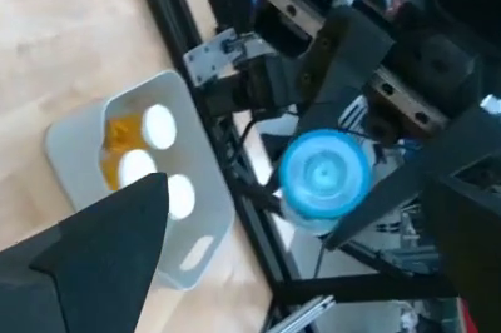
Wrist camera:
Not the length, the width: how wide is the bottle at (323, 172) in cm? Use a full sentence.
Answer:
The width across the bottle at (323, 172) works out to 3.6 cm.
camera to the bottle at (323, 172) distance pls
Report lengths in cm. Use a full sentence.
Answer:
The depth of the bottle at (323, 172) is 14.3 cm.
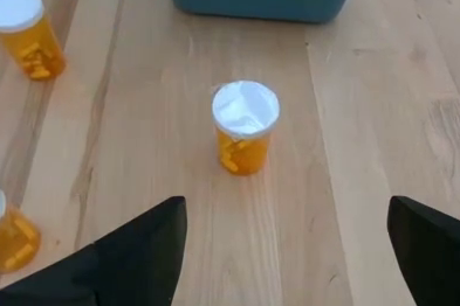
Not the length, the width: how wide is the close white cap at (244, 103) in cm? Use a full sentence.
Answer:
The width across the close white cap at (244, 103) works out to 4.4 cm.
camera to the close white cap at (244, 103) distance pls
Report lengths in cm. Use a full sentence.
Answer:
The depth of the close white cap at (244, 103) is 25.3 cm.
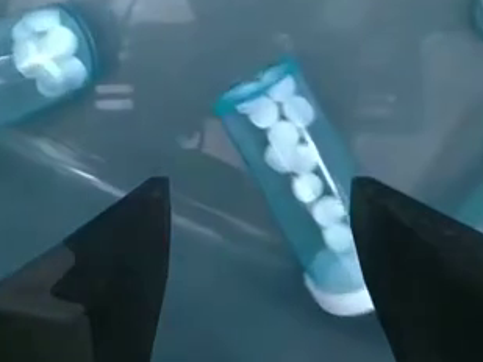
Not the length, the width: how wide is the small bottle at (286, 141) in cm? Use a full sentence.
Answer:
The width across the small bottle at (286, 141) works out to 2.3 cm.
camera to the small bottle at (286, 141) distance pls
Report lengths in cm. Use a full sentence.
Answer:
The depth of the small bottle at (286, 141) is 12.7 cm.
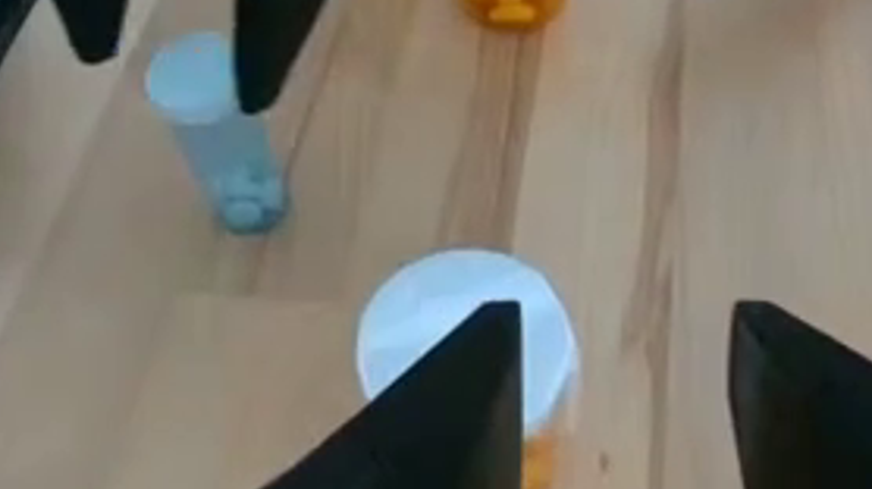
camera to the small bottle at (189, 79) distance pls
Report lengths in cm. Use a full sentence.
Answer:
The depth of the small bottle at (189, 79) is 26.0 cm.
